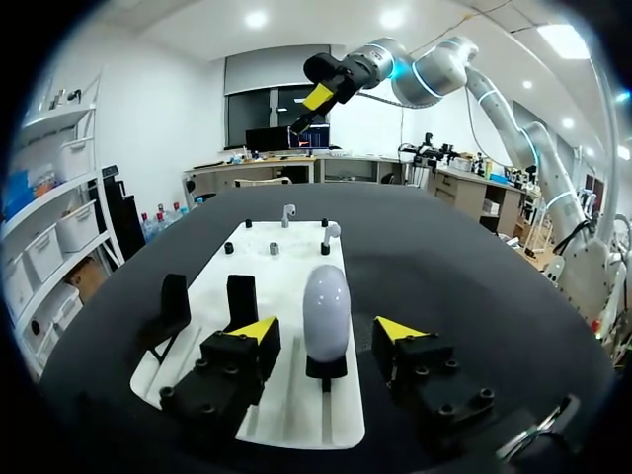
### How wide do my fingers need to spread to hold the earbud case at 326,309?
2.2cm

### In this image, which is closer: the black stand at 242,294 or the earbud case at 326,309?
the earbud case

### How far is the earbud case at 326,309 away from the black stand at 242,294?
7.2cm

